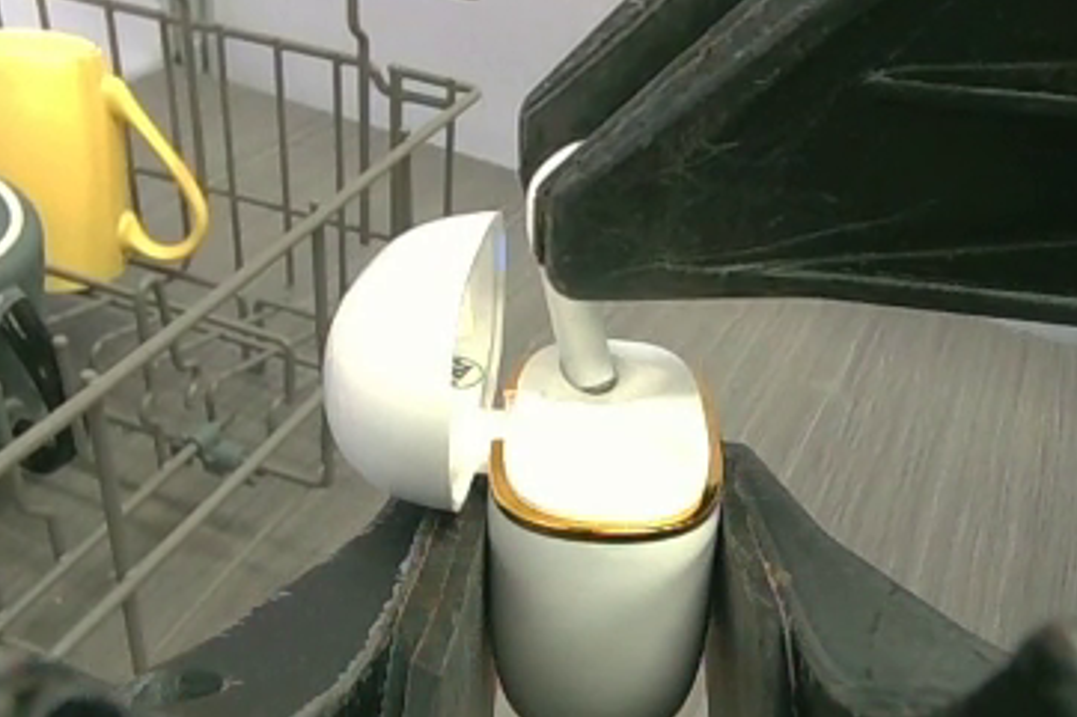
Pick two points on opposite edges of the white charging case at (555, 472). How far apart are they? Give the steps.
Physical size ≈ 5.2 cm
Edge pixels: (399, 240), (695, 679)
Size in pixels = √((695 − 399)² + (679 − 240)²) = 529 px
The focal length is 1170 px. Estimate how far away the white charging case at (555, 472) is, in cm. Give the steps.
Distance from the camera = focal length × physical size ÷ size in pixels = 1170 × 5.2 ÷ 529 = 11.5 cm
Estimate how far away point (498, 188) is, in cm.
77.3
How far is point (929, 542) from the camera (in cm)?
52.8
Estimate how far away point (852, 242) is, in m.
0.126
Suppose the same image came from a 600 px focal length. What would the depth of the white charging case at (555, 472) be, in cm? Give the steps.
Distance from the camera = focal length × physical size ÷ size in pixels = 600 × 5.2 ÷ 529 = 5.9 cm
